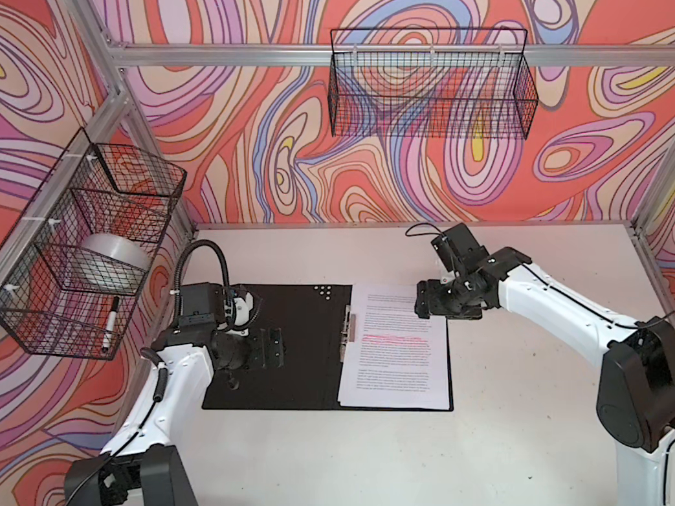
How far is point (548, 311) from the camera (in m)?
0.601
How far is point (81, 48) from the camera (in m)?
0.863
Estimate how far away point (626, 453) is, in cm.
58.0
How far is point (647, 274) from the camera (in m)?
1.150
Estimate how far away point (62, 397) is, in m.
0.804
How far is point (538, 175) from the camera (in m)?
1.186
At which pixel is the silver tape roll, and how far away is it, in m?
(116, 263), 0.713 m
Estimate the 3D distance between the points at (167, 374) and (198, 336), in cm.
8.0
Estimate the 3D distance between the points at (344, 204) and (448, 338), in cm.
45.5
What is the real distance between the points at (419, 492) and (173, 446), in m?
0.511
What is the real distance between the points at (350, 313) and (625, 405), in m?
0.641
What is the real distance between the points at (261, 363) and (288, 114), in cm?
56.4
